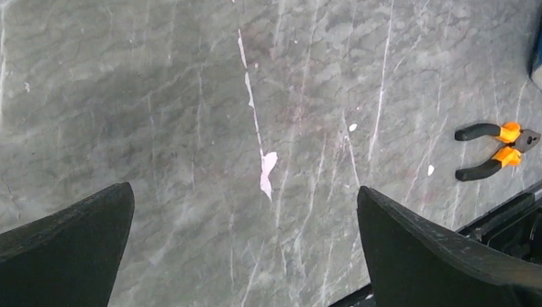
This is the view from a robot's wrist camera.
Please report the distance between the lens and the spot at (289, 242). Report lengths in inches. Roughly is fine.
11 in or so.
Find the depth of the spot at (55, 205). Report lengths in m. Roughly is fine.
Roughly 0.20 m.
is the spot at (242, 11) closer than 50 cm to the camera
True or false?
true
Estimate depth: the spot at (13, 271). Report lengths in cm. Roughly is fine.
It's about 8 cm away.
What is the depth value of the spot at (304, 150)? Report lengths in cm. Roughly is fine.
Maybe 29 cm.
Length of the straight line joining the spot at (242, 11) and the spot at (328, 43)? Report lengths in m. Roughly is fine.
Estimated: 0.07 m.
